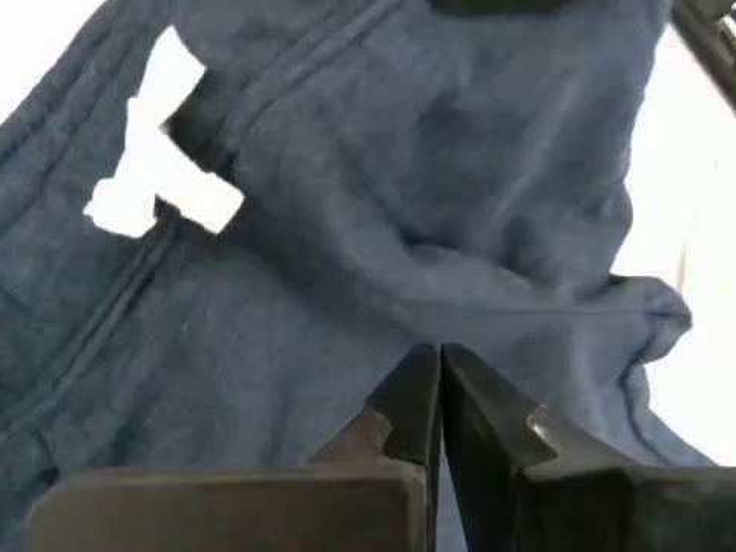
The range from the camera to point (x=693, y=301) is 0.277m.
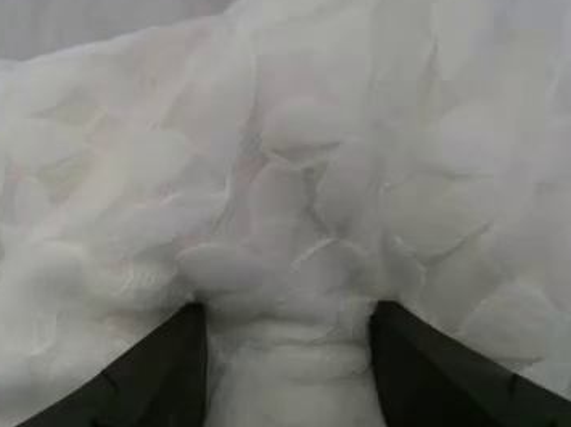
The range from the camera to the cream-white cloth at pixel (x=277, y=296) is 0.107m.
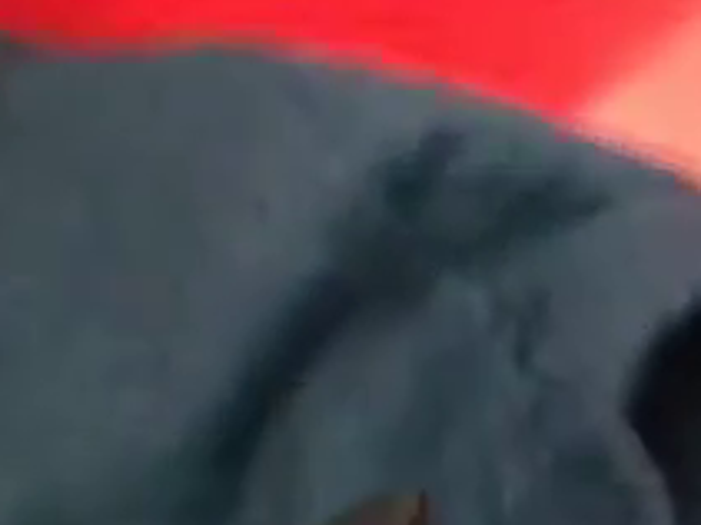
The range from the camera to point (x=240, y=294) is 0.193m.
